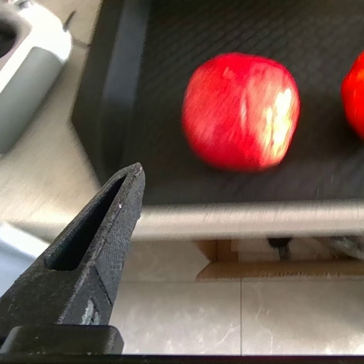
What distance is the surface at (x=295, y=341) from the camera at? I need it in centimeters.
92.2 centimeters
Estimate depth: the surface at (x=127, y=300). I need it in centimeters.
107.8 centimeters
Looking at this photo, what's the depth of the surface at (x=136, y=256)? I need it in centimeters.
113.9 centimeters
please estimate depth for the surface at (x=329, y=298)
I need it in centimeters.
94.9 centimeters
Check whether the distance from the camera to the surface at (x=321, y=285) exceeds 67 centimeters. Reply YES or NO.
YES
